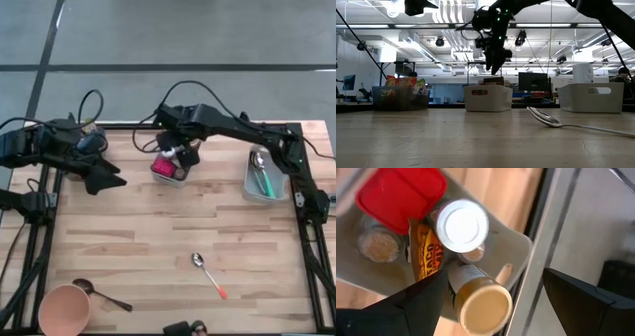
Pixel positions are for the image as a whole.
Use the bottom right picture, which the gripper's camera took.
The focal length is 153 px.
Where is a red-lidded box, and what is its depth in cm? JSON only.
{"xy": [402, 196], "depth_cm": 12.4}
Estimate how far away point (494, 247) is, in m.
0.263
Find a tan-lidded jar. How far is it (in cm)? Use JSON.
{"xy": [482, 304], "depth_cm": 14.8}
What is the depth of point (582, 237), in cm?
37.1
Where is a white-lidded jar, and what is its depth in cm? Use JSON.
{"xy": [462, 225], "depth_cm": 12.7}
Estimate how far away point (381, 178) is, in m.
0.116
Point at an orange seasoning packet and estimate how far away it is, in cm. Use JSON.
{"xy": [427, 257], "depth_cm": 14.2}
